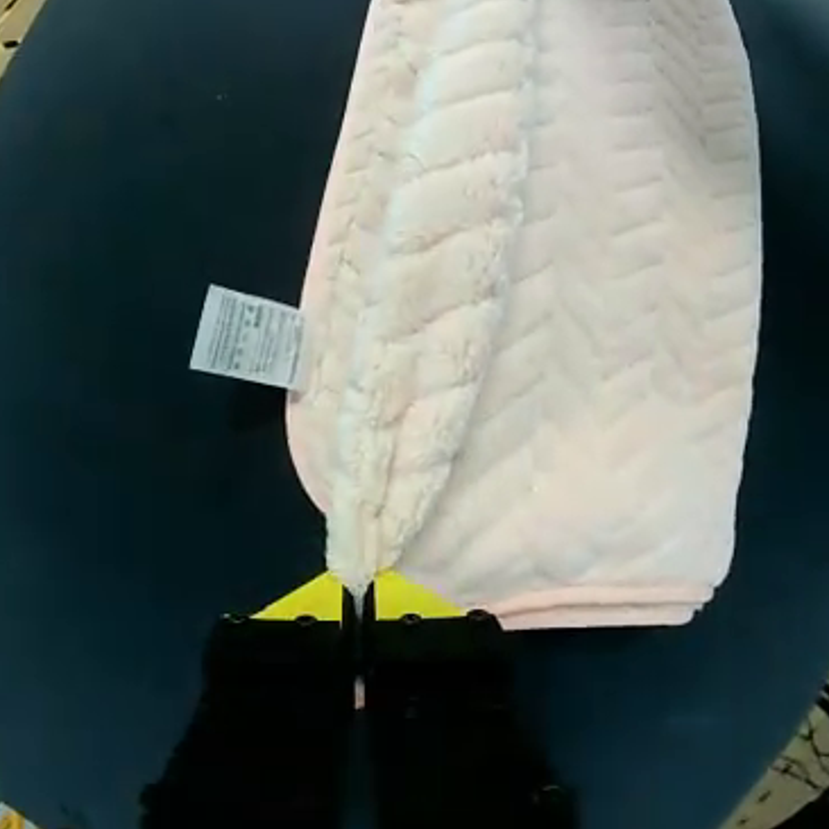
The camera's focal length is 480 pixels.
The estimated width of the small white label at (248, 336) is 0.038 m.
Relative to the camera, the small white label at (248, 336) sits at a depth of 0.174 m.
